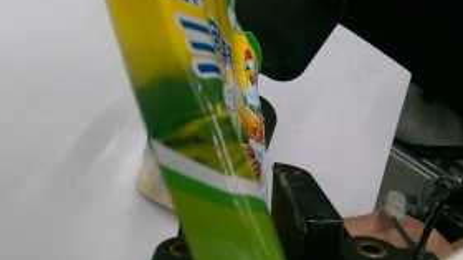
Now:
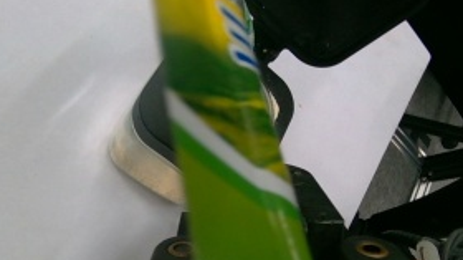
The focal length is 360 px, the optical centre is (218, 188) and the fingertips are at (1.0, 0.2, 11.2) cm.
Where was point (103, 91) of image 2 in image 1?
[127, 143]
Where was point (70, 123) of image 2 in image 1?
[105, 169]
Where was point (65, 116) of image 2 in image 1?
[101, 164]
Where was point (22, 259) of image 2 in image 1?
out of view
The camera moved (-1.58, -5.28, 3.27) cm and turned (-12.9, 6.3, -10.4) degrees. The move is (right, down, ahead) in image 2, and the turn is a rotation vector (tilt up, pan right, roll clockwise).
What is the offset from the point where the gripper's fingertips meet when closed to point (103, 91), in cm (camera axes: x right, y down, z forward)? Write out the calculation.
Match in image 1: (127, 143)
Lens distortion: small
Corrected for the turn = (127, 143) rotated by (12.9, -6.3, 10.4) degrees = (95, 32)
Parallax in y = 32 − 91 = -59 px
Pixels from centre = 32 − 188 = -156 px
Depth = (focal length × move down − pixels from centre × move ahead) / parallax = (360 × (-5.28) − (-156) × 3.27) / (-59) = (-1900.8 − (-510.12)) / (-59) = -1390.68 / (-59) = 23.6 cm
Right of the camera = (x − centre x) × depth / focal length = (103 − 218) × 23.6 / 360 = -7.5 cm
Down from the camera = (y − centre y) × depth / focal length = (91 − 188) × 23.6 / 360 = -6.4 cm
From the fingertips = (right, down, depth) − fingertips = (-7.5, -6.4, 23.6) − (1.0, 0.2, 11.2) = (-8.5, -6.6, 12.4) cm
Would closing now pinch that exact spot? no
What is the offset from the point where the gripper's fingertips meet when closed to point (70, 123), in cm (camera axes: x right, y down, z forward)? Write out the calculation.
Match in image 1: (105, 169)
Lens distortion: small
Corrected for the turn = (105, 169) rotated by (12.9, -6.3, 10.4) degrees = (67, 57)
Parallax in y = 57 − 123 = -66 px
Pixels from centre = 57 − 188 = -131 px
Depth = (focal length × move down − pixels from centre × move ahead) / parallax = (360 × (-5.28) − (-131) × 3.27) / (-66) = (-1900.8 − (-428.37)) / (-66) = -1472.43 / (-66) = 22.3 cm
Right of the camera = (x − centre x) × depth / focal length = (70 − 218) × 22.3 / 360 = -9.2 cm
Down from the camera = (y − centre y) × depth / focal length = (123 − 188) × 22.3 / 360 = -4.0 cm
From the fingertips = (right, down, depth) − fingertips = (-9.2, -4.0, 22.3) − (1.0, 0.2, 11.2) = (-10.2, -4.2, 11.1) cm
Would closing now pinch that exact spot? no
